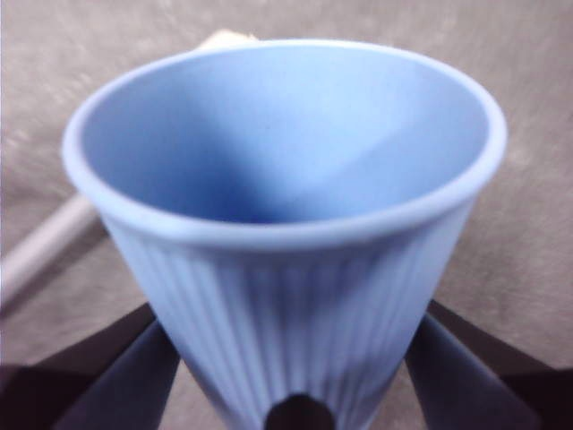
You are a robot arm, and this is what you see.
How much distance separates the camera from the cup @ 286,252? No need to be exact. 5 cm
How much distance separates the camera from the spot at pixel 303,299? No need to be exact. 6 cm
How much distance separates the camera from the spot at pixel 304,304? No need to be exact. 6 cm
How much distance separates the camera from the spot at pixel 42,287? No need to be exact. 22 cm
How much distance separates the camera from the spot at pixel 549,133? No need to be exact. 26 cm
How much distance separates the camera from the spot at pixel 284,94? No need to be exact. 11 cm
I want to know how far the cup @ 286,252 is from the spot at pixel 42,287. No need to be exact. 22 cm
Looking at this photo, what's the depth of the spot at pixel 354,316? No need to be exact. 7 cm
